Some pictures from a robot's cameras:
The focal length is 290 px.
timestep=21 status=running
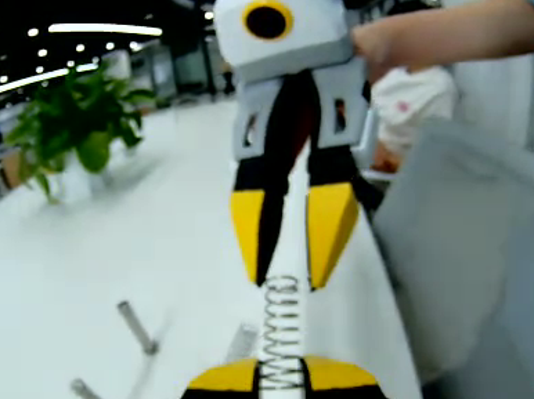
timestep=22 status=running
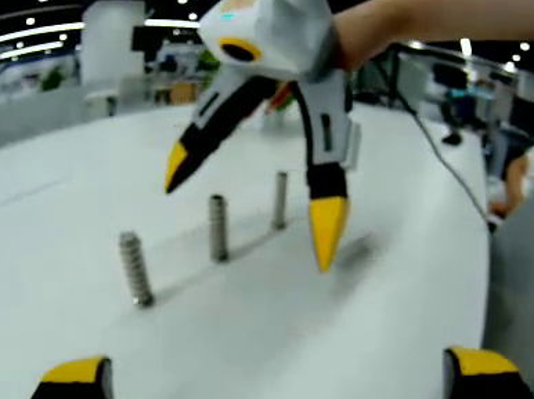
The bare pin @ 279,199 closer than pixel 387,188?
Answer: yes
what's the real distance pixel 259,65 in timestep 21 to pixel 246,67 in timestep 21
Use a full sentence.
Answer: Measured in 3D, the distance from pixel 259,65 in timestep 21 to pixel 246,67 in timestep 21 is 0.8 cm.
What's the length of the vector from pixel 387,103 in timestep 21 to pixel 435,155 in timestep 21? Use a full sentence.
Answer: Going straight from pixel 387,103 in timestep 21 to pixel 435,155 in timestep 21 covers 78.8 cm.
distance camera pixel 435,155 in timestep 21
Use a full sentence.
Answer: Pixel 435,155 in timestep 21 has a depth from the camera of 27.3 cm.
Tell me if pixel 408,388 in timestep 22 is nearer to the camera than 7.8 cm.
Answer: no
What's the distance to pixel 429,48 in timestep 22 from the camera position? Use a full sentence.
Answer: The distance from the camera to pixel 429,48 in timestep 22 is 427.2 cm.
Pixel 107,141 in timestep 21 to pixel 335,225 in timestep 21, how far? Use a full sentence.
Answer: Measured in 3D, the distance from pixel 107,141 in timestep 21 to pixel 335,225 in timestep 21 is 55.2 cm.
